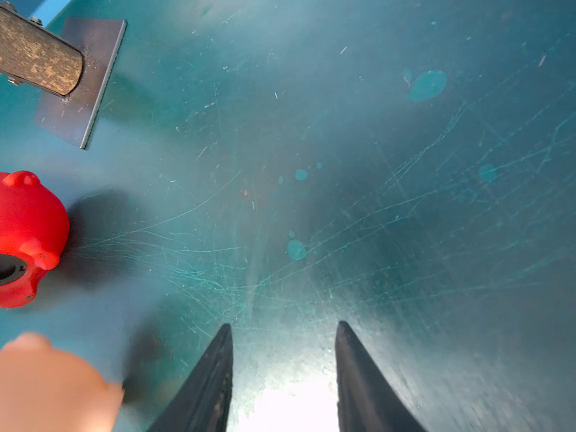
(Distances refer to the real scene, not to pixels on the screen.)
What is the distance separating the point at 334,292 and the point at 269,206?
0.067m

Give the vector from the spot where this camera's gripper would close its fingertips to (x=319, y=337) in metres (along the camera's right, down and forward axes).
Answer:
(0.022, 0.020, 0.051)

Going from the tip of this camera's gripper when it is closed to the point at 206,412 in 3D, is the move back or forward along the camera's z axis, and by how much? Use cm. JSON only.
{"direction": "back", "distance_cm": 3.4}

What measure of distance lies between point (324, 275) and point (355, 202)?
45 mm

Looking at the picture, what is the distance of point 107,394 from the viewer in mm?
165

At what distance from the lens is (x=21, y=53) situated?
230 millimetres

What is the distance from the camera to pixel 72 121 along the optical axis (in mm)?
279

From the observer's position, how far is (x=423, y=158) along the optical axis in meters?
0.137

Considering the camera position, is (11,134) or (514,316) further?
(11,134)

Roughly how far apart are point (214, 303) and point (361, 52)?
7.45 inches

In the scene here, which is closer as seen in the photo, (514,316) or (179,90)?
(514,316)

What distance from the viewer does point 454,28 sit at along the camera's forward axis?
13.7cm

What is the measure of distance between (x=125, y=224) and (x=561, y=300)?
0.975 ft

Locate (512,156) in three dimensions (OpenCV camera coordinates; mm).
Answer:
(110, -28, 123)

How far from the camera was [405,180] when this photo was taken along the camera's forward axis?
0.139 meters

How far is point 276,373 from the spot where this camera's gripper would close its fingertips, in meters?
0.073

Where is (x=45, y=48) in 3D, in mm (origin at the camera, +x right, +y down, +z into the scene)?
(-262, -169, 242)

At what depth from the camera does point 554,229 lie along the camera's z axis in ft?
0.376

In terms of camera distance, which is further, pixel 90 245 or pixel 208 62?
pixel 90 245

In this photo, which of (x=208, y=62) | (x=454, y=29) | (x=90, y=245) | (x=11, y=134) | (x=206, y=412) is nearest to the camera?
(x=206, y=412)

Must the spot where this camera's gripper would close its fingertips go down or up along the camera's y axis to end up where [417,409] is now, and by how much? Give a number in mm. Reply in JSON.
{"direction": "down", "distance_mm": 42}

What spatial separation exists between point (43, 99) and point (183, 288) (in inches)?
14.00

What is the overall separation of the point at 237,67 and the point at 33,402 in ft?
0.790

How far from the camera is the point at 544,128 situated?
119 mm

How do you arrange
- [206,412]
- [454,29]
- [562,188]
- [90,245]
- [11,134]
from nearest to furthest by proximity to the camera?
[206,412]
[562,188]
[454,29]
[90,245]
[11,134]

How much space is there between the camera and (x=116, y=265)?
22.2 centimetres

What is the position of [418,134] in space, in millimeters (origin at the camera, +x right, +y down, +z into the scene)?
(73, -43, 139)
